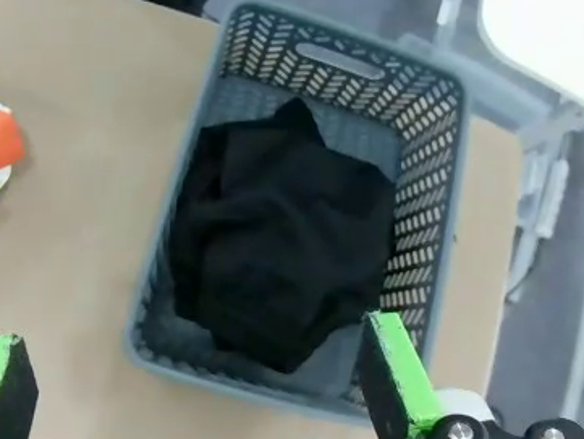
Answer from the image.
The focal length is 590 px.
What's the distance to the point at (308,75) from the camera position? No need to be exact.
about 545 mm
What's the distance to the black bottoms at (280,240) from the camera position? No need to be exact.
about 407 mm
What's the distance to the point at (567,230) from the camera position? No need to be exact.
about 1699 mm
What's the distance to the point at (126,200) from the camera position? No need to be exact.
about 520 mm
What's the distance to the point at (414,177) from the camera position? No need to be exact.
about 543 mm
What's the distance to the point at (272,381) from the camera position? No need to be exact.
about 517 mm
